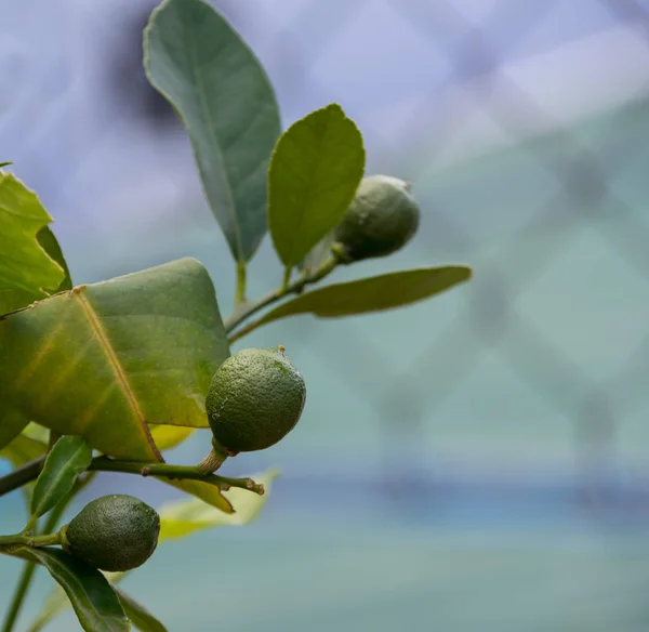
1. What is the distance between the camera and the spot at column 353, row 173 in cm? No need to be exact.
41cm
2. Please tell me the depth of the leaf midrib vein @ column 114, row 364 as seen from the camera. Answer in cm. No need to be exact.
35cm
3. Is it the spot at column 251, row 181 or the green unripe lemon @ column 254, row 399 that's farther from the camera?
the spot at column 251, row 181
